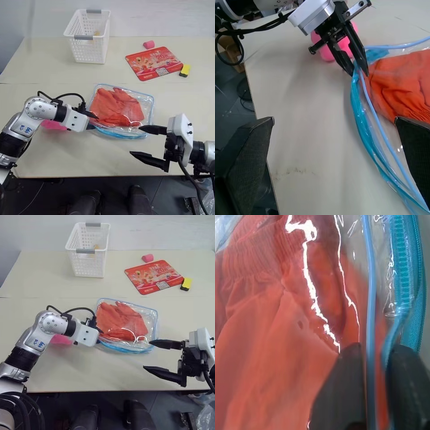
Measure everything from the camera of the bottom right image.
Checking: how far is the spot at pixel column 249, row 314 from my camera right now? 154mm
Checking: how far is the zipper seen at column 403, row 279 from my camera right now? 105mm
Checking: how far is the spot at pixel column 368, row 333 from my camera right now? 91mm
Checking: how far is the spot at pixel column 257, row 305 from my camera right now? 153mm
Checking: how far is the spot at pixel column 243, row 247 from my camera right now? 168mm
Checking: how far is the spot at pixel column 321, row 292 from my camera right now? 121mm
